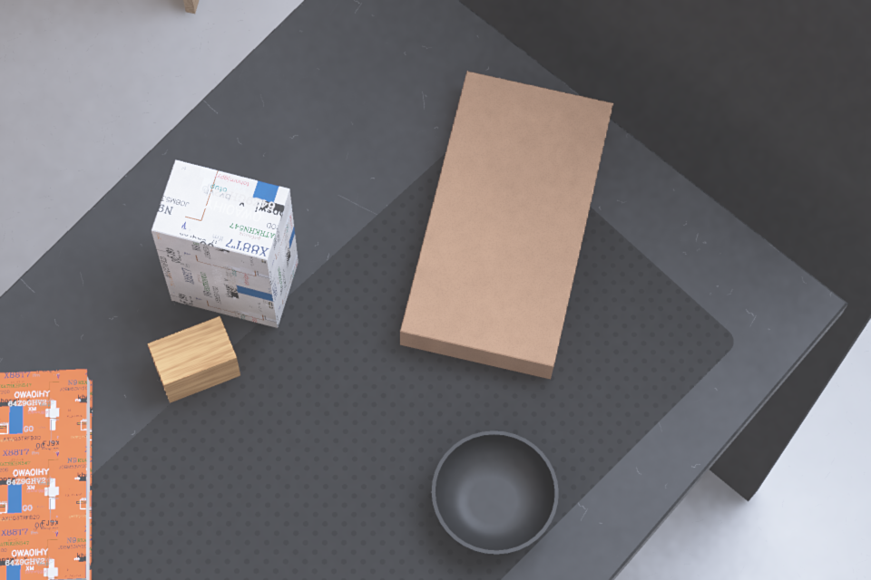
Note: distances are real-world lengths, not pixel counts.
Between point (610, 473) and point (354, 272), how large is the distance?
0.918 ft

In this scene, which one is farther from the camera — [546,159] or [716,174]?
[716,174]

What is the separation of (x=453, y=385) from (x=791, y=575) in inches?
41.01

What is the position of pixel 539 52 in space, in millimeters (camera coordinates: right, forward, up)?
(105, 2053, 241)

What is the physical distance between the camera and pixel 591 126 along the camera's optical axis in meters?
1.761

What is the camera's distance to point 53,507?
1.636 meters

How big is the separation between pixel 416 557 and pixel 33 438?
0.329 metres

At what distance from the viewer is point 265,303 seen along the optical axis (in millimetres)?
1674

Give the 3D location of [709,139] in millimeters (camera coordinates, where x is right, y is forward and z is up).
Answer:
(261, 1929, 144)

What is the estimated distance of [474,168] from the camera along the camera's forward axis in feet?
5.725

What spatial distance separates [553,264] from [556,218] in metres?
0.042

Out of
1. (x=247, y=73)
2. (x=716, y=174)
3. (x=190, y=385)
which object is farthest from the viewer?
(x=716, y=174)

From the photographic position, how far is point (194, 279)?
166.6 cm

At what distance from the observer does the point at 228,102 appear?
5.909 feet

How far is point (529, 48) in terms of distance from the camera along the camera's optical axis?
2063 mm

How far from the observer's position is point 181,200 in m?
1.593

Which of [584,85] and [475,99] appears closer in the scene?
[475,99]
